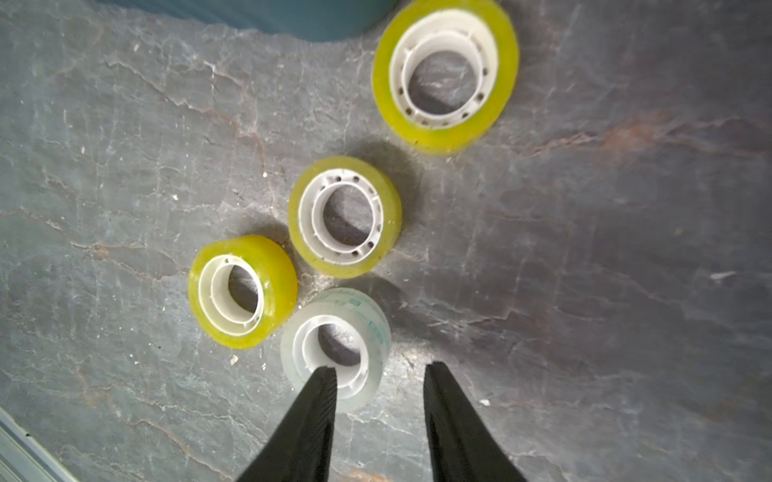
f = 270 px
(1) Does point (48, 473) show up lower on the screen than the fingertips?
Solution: Yes.
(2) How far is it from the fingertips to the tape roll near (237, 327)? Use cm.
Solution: About 7.6 centimeters straight-line.
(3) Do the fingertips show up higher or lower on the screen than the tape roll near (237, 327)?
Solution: The fingertips are lower in the photo.
